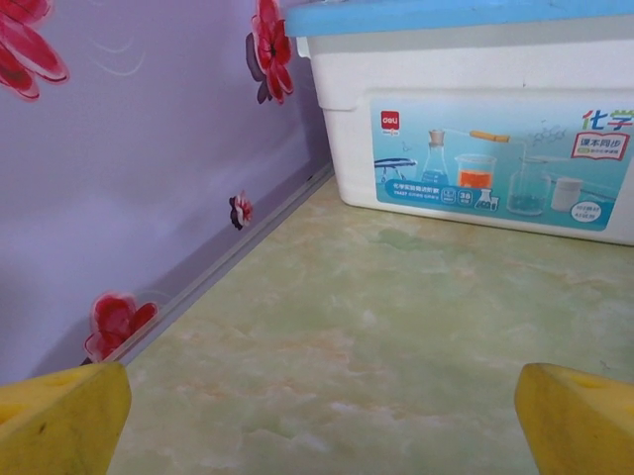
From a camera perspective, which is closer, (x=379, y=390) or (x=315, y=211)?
(x=379, y=390)

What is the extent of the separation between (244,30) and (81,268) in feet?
0.919

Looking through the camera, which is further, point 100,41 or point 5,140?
point 100,41

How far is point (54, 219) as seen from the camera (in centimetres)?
27.7

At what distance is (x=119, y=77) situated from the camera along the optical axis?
0.979 ft

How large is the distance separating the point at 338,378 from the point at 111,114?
10.12 inches

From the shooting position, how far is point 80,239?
29.6 centimetres

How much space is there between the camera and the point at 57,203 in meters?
0.277

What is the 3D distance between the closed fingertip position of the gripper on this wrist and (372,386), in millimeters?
144

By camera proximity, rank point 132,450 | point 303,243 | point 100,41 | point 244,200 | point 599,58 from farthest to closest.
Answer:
point 244,200, point 303,243, point 100,41, point 599,58, point 132,450

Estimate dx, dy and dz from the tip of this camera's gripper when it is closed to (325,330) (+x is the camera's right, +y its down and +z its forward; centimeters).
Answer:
(0.5, 3.3, 17.0)

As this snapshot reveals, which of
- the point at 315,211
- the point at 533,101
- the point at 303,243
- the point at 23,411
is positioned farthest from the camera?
the point at 315,211

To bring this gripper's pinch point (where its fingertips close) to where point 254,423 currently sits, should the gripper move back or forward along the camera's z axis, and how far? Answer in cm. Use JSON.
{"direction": "forward", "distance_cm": 11.9}

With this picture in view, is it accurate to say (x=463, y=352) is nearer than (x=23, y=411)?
No

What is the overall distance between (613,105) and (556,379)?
0.240 metres

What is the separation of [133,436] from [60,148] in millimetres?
199

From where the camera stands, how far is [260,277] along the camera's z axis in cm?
32.2

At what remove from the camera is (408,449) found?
0.192 m

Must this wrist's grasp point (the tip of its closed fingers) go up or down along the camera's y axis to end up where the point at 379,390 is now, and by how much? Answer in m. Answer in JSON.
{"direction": "down", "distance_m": 0.058}

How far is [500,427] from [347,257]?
6.67 inches

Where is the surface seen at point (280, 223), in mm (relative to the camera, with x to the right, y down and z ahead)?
(-37, -14, 400)

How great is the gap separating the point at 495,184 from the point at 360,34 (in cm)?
15.5

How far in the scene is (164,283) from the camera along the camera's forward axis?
0.372 m

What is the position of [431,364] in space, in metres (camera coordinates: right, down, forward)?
(0.068, 0.076, 0.232)

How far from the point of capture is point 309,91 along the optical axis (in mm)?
522

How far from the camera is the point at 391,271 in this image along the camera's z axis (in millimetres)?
307

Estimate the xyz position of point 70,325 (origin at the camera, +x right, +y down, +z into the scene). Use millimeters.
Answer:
(-192, 69, 300)
